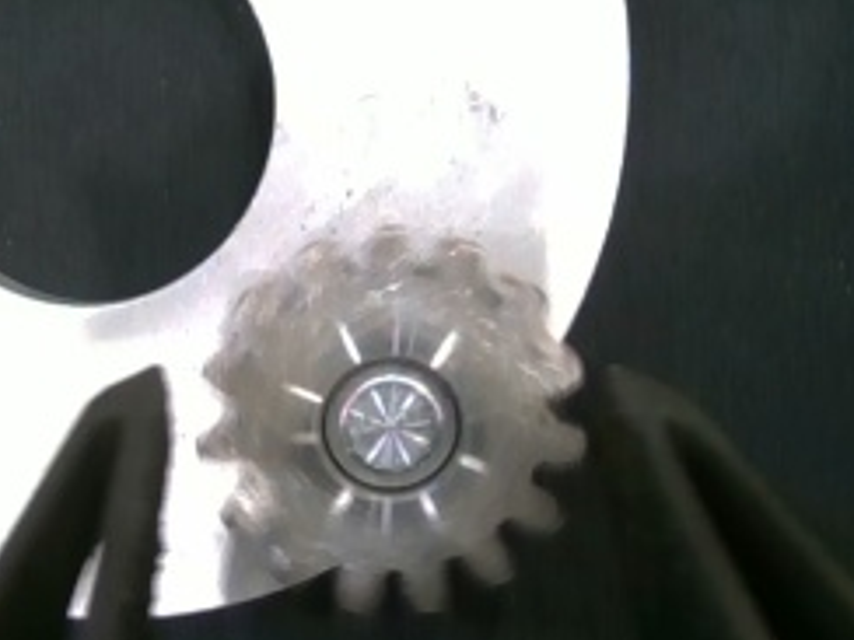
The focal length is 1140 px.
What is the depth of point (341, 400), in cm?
11.3
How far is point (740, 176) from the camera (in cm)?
14.6
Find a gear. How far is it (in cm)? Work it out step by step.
Pixel: (390, 368)
Edges: (227, 412), (576, 429)
Apparent size = √((576 − 227)² + (429 − 412)²) = 349 px
Actual size ≈ 3.5 cm
Depth = focal length × actual size / apparent size = 1140 × 3.5 / 349 = 11.4 cm
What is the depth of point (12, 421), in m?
0.15
